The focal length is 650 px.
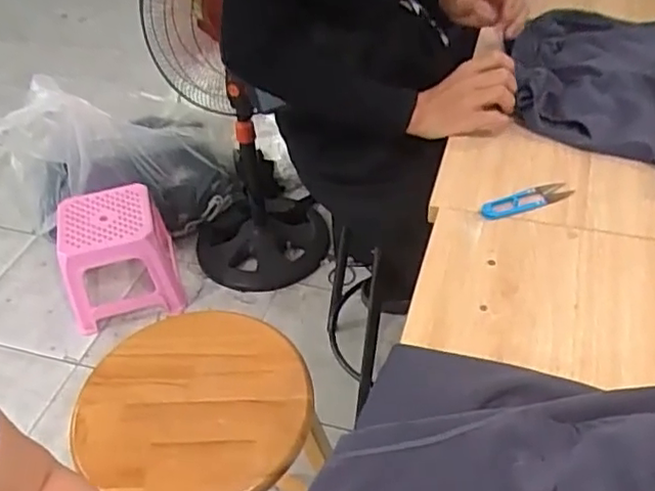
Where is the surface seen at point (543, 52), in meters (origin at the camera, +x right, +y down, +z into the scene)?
(0.327, -0.292, 0.975)

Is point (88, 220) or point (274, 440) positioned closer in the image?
point (274, 440)

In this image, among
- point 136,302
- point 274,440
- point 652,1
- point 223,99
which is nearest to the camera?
point 274,440

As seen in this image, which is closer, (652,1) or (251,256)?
(652,1)

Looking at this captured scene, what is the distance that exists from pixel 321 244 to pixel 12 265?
0.877 m

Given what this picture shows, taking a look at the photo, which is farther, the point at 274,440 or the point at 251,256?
the point at 251,256

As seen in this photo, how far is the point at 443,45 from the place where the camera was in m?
1.158

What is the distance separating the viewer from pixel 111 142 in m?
1.563

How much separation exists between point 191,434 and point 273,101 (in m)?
0.471

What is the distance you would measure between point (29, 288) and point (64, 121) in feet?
1.523

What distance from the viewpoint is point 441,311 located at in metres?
0.646

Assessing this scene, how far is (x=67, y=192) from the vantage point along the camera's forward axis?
165.9cm

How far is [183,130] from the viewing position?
1.761m

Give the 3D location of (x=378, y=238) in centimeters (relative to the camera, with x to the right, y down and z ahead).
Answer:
(9.8, -1.3, 124.6)

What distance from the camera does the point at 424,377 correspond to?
22.37 inches

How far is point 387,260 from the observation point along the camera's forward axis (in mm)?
1299

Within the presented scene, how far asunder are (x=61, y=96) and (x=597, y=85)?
125.7cm

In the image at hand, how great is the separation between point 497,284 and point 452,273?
0.047m

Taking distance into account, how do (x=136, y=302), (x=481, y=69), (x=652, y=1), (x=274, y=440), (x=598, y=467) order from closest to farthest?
(x=598, y=467)
(x=274, y=440)
(x=481, y=69)
(x=652, y=1)
(x=136, y=302)

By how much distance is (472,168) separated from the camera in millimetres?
794

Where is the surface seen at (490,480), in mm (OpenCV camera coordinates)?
(124, 178, 488)

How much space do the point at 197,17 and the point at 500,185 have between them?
2.774ft

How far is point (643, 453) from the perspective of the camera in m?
0.485
